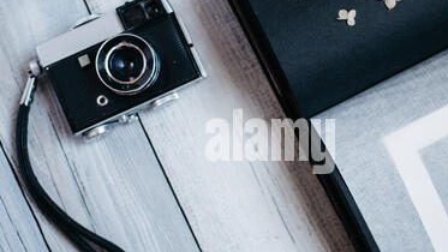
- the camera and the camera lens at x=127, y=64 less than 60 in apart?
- yes
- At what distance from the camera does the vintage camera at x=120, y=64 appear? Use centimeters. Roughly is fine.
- approximately 60 cm
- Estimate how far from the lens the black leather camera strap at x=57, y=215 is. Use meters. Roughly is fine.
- approximately 0.63 m
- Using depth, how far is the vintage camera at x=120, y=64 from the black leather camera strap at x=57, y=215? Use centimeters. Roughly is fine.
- approximately 13 cm
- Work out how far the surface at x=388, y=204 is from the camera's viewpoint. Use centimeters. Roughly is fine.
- approximately 61 cm
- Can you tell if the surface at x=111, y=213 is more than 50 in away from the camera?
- no
